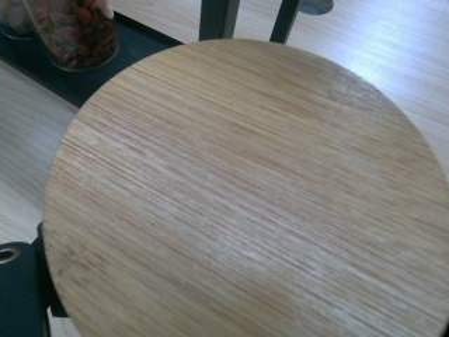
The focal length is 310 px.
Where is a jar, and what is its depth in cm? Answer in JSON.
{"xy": [73, 23], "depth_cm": 22.3}
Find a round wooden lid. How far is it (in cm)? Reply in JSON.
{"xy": [251, 215], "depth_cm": 6.2}
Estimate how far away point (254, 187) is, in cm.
6.5
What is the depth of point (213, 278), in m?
0.058
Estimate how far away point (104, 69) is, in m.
0.263
